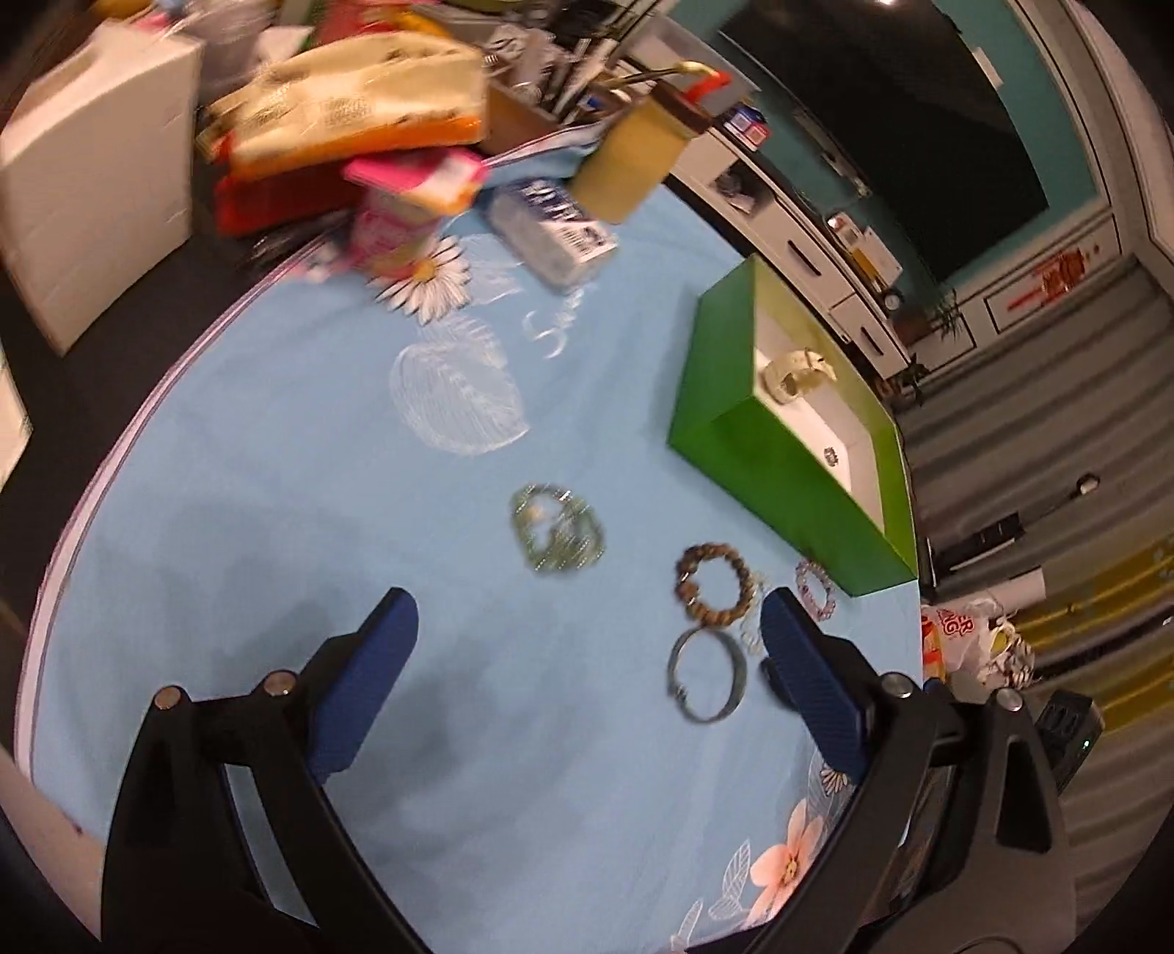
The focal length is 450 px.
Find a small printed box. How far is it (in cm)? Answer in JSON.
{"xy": [551, 224], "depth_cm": 26.7}
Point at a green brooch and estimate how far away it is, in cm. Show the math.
Pixel: (558, 529)
Opposite edges: (538, 483), (575, 570)
Apparent size = sqrt((575 - 538)^2 + (570 - 483)^2) = 95 px
Physical size: about 4.7 cm
Depth = focal length * physical size / apparent size = 450 * 4.7 / 95 = 22.3 cm
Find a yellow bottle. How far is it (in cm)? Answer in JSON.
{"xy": [639, 158], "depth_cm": 31.5}
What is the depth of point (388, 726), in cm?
14.1
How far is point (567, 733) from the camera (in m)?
0.181
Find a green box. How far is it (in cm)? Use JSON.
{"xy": [742, 434], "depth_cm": 26.4}
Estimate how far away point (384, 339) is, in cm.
20.3
